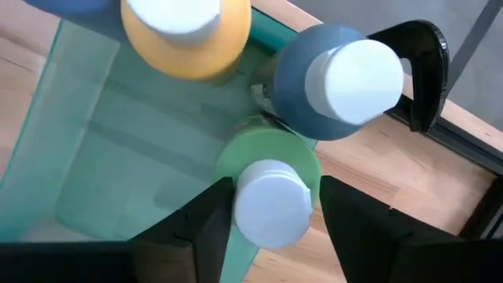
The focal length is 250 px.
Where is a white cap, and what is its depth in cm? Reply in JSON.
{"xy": [355, 71], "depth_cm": 7.0}
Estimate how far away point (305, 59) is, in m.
0.086
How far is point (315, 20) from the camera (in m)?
0.225
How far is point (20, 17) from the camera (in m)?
0.204
